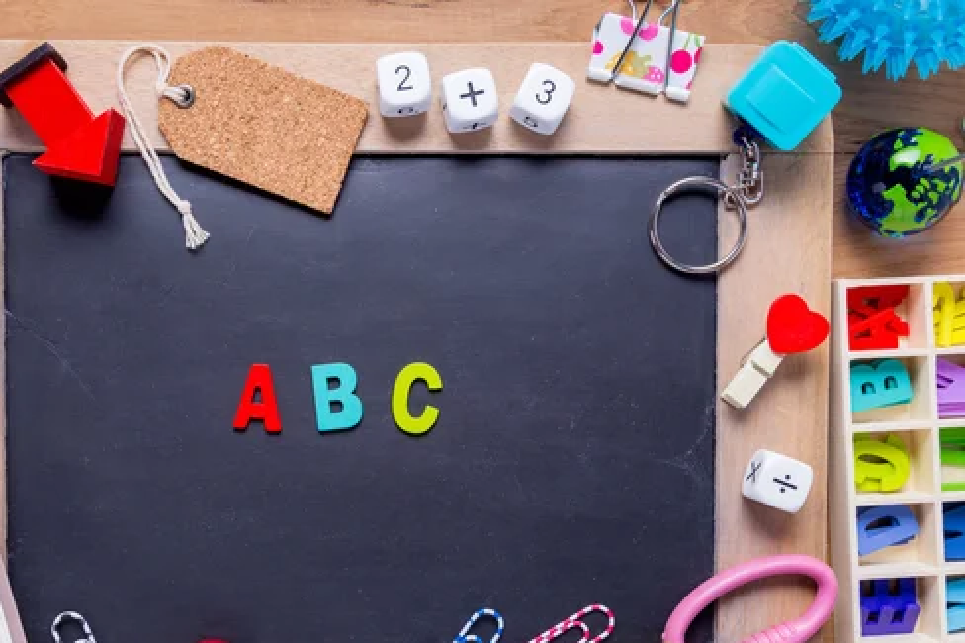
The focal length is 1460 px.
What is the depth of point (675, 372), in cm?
40.6
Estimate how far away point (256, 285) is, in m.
0.41
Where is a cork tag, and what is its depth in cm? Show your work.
Location: (263, 125)
Opposite edges: (169, 82), (350, 159)
Size in pixels = √((350 − 169)² + (159 − 82)²) = 197 px
True size ≈ 5.4 cm
Distance from the camera = focal length × true size / size in pixels = 1460 × 5.4 / 197 = 40.0 cm
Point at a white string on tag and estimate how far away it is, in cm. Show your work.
Location: (147, 145)
Opposite edges: (137, 46), (188, 248)
Size in pixels = √((188 − 137)² + (248 − 46)²) = 208 px
True size ≈ 5.8 cm
Distance from the camera = focal length × true size / size in pixels = 1460 × 5.8 / 208 = 40.7 cm
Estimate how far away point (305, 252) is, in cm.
40.5
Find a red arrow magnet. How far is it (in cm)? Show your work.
Location: (60, 117)
Opposite edges: (14, 64), (115, 181)
Size in pixels = √((115 − 14)² + (181 − 64)²) = 155 px
True size ≈ 4.2 cm
Distance from the camera = focal length × true size / size in pixels = 1460 × 4.2 / 155 = 39.6 cm
